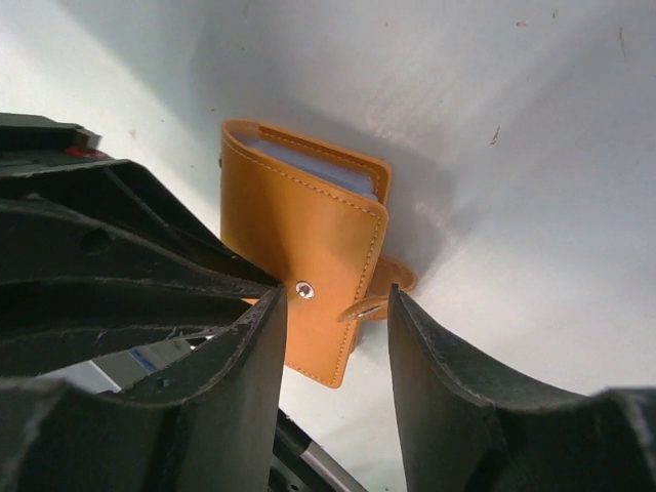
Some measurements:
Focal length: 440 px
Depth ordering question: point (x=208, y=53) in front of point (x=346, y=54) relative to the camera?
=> no
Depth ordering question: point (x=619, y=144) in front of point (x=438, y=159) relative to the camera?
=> yes
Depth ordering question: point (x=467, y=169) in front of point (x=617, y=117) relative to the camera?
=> no
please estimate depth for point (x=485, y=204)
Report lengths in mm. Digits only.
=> 156
